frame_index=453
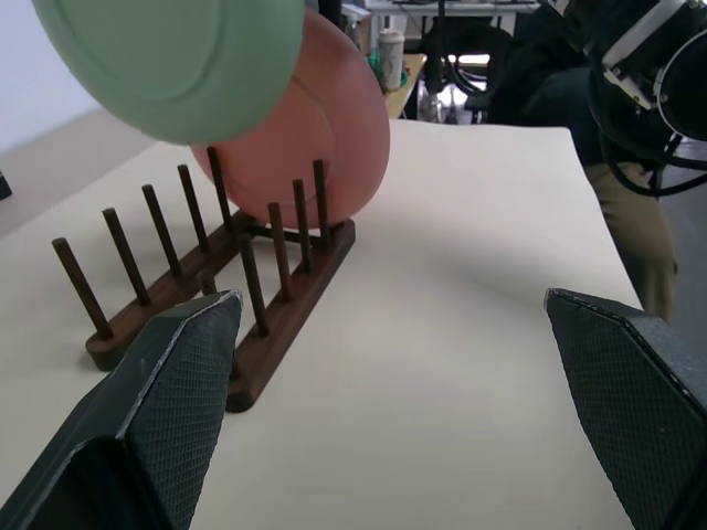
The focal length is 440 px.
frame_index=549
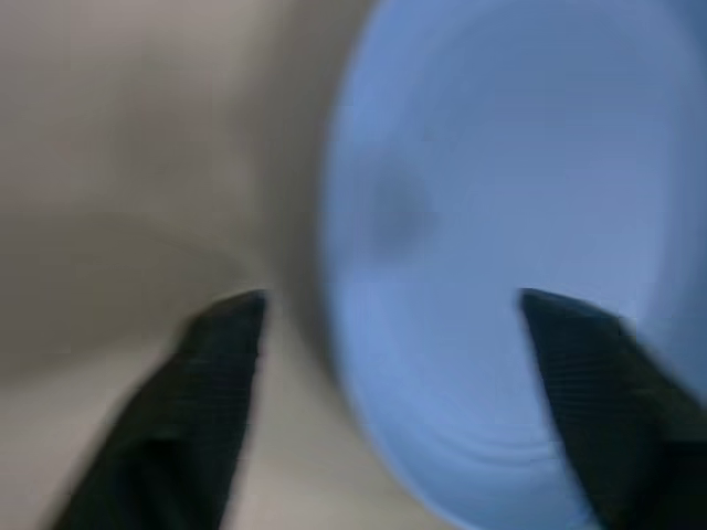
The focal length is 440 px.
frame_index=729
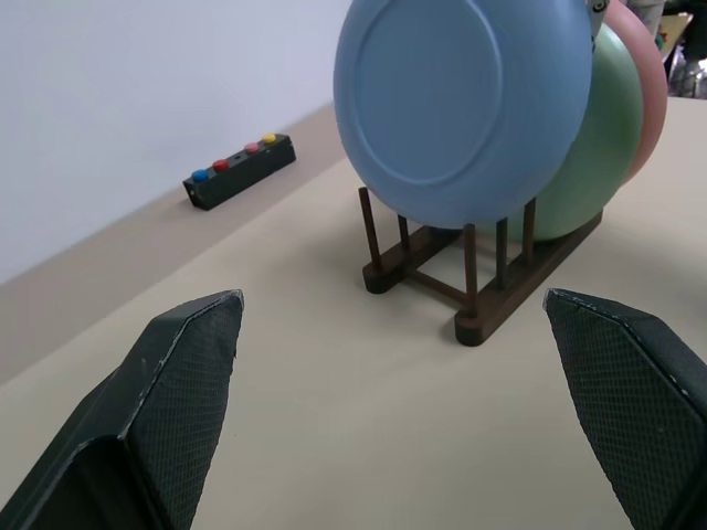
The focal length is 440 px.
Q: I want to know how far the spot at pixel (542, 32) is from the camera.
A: 21.3 cm
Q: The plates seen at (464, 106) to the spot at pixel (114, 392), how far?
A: 22.9 cm
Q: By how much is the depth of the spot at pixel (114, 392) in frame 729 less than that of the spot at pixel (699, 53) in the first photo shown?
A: 17.0 cm
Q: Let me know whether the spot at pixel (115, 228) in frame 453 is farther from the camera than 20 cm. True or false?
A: true
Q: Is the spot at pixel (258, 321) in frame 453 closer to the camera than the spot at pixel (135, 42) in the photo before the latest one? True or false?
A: false
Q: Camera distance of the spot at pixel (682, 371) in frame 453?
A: 6.3 cm
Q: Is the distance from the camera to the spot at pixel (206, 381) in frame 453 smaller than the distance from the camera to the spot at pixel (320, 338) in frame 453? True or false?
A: true
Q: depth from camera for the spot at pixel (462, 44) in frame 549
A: 12.1 cm
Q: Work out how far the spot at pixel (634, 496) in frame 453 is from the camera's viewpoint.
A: 6.9 cm
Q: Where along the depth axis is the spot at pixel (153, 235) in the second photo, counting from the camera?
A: 9.8 cm
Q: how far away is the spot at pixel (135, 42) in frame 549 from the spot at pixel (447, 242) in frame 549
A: 9.2 cm
